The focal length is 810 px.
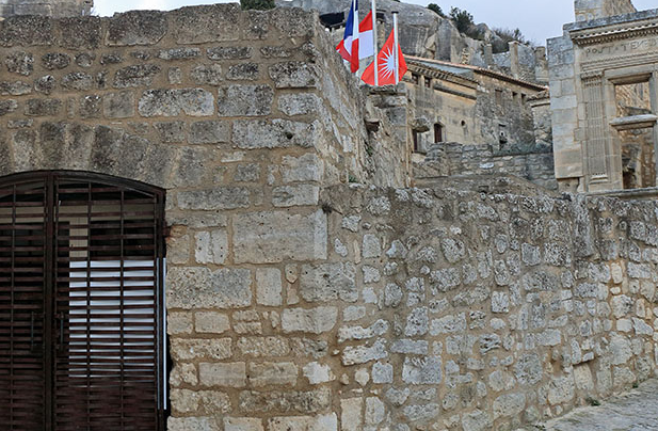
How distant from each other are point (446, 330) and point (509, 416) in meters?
0.96

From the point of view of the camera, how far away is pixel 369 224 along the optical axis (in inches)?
195

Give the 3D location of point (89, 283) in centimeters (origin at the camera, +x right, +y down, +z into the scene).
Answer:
(-143, 40, 481)

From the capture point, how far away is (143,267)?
478 centimetres

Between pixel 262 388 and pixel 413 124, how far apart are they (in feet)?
18.2

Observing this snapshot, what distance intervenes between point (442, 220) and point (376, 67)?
830 cm

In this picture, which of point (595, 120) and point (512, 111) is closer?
point (595, 120)

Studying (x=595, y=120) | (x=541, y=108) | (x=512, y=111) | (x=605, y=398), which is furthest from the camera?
(x=512, y=111)

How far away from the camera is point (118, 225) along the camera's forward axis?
4.81 meters

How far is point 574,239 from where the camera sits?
6.66 meters

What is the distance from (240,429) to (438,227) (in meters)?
1.82

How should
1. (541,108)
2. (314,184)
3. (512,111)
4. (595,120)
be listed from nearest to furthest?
1. (314,184)
2. (595,120)
3. (541,108)
4. (512,111)

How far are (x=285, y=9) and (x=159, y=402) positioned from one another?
247cm

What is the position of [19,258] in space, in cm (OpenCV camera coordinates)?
(-187, 26, 488)

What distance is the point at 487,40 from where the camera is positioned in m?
46.4

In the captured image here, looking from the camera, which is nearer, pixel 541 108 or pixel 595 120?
pixel 595 120

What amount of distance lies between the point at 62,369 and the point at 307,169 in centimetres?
188

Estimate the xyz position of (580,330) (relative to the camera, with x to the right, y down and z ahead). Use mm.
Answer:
(2040, 926, 6647)

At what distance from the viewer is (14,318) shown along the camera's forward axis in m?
4.86

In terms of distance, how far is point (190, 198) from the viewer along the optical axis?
4709 millimetres

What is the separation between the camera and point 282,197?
4.64 m

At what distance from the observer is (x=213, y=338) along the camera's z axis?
182 inches

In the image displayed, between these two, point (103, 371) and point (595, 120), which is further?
point (595, 120)
